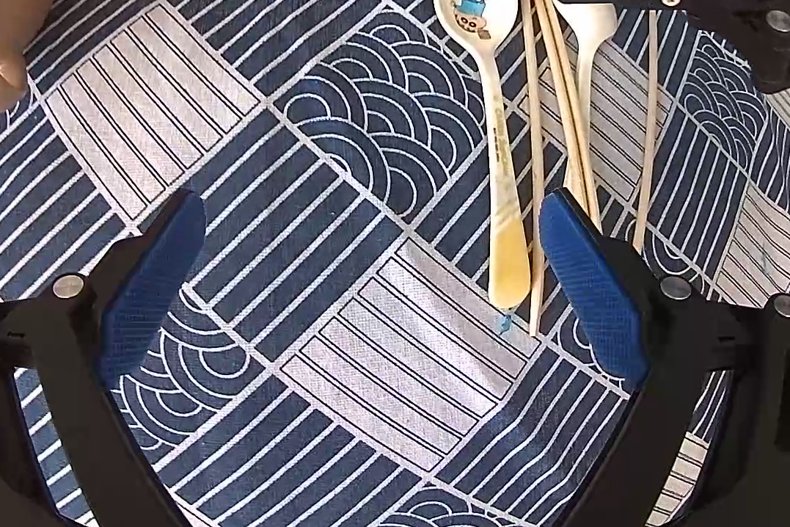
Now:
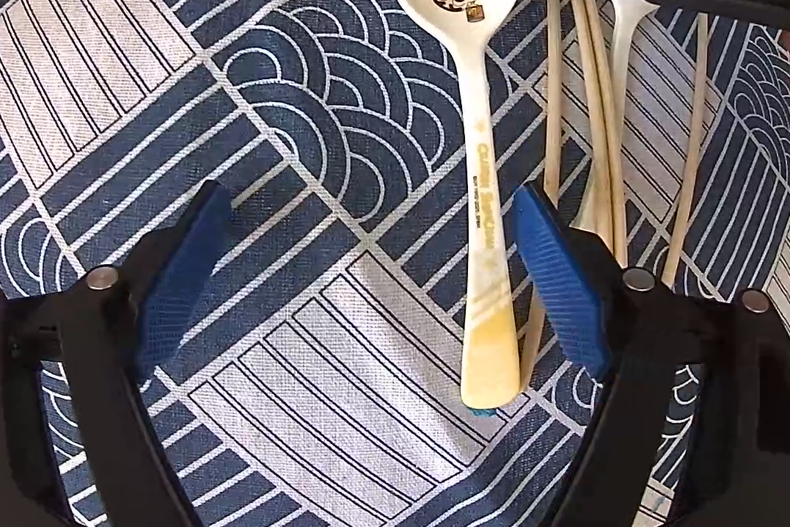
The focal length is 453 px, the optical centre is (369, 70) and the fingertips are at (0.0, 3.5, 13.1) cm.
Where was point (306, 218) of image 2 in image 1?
[361, 218]
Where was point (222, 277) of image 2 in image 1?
[302, 270]
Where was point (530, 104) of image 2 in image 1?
[518, 118]
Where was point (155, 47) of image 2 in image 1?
[224, 97]
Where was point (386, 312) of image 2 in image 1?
[428, 281]
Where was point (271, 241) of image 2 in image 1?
[337, 237]
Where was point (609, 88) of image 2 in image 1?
[576, 100]
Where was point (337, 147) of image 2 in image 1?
[379, 164]
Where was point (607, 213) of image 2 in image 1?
[582, 197]
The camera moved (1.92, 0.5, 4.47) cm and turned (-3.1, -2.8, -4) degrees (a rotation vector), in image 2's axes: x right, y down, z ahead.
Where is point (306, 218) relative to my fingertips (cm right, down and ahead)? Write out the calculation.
Same point in image 1: (361, 218)
Lens distortion: small
Without the rotation = (361, 218) rotated by (3.1, 2.8, 4) degrees = (374, 191)
Parallax in x = 374 - 306 = 68 px
Pixels from centre = 374 - 369 = 5 px
Depth = (focal length × move right - pixels from centre × move ahead) / parallax = (453 × 1.92 - 5 × 4.47) / 68 = (869.76 - 22.35) / 68 = 847.41 / 68 = 12.5 cm
Right of the camera ≈ -1.8 cm
Down from the camera ≈ 4.3 cm
From the fingertips = (right, down, depth) - fingertips = (-1.8, 4.3, 12.5) - (0.0, 3.5, 13.1) = (-1.8, 0.8, -0.6) cm
Is that point where the fingertips would close? yes
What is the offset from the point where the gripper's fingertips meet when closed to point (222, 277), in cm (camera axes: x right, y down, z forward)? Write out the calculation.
Same point in image 1: (302, 270)
Lens distortion: too large to triangulate
Depth ≈ 11.1 cm
Right of the camera ≈ -4.1 cm
Down from the camera ≈ 5.7 cm
From the fingertips = (right, down, depth) - fingertips = (-4.1, 5.7, 11.1) - (0.0, 3.5, 13.1) = (-4.1, 2.2, -2.0) cm
Is that point where the fingertips would close? maybe
